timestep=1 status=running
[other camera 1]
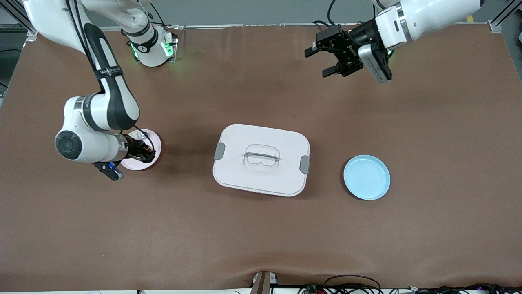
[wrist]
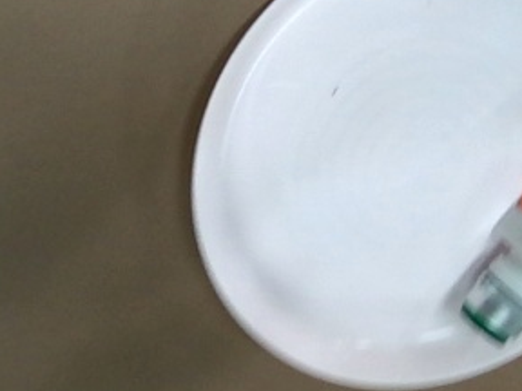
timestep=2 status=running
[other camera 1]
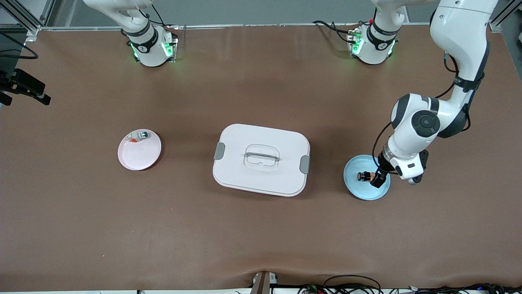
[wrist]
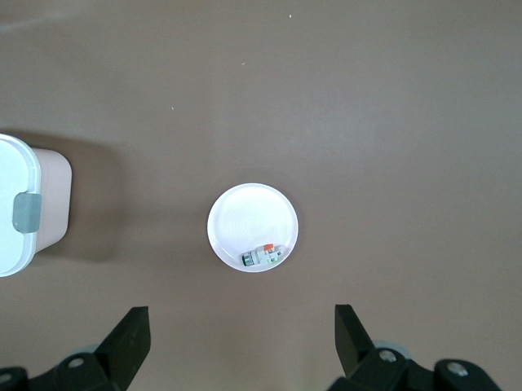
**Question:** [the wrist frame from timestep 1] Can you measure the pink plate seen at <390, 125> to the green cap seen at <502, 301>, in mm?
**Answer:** Roughly 86 mm in a straight line.

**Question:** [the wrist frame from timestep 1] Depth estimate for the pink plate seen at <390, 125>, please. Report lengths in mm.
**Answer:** Looks like 274 mm.

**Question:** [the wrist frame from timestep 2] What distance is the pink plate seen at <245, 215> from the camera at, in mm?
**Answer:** 655 mm.

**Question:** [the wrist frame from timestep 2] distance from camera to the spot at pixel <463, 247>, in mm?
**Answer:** Its depth is about 657 mm.

